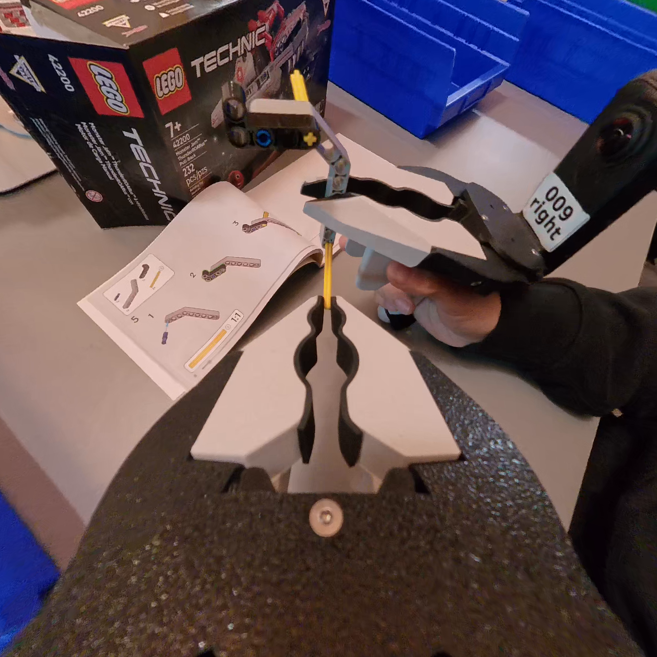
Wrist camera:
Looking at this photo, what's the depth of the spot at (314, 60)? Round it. 31 cm
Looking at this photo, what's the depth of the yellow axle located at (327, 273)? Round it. 15 cm
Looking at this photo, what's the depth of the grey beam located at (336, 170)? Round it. 12 cm
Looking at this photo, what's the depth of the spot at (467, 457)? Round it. 6 cm
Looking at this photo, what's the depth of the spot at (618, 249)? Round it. 36 cm
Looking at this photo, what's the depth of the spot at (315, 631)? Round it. 4 cm
